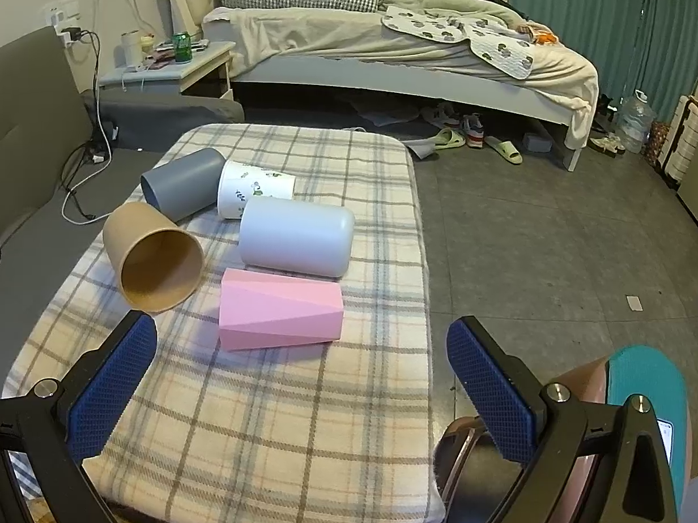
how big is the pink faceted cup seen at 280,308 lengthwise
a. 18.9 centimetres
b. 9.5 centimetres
b. 9.5 centimetres
